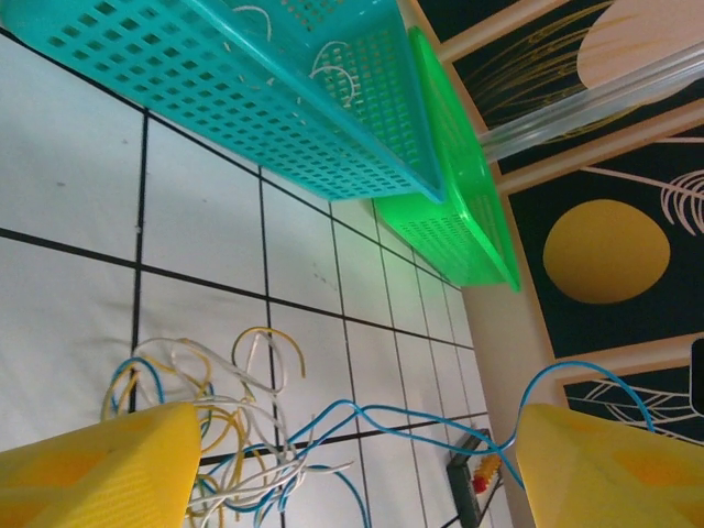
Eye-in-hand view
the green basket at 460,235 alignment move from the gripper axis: 0.122 metres to the right, 0.116 metres down
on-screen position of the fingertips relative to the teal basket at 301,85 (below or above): below
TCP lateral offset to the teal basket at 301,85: 0.026 metres to the left
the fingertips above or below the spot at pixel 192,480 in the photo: above
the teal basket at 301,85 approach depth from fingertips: 0.160 metres
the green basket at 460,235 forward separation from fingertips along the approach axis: 0.390 metres
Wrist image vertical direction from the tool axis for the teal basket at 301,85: up
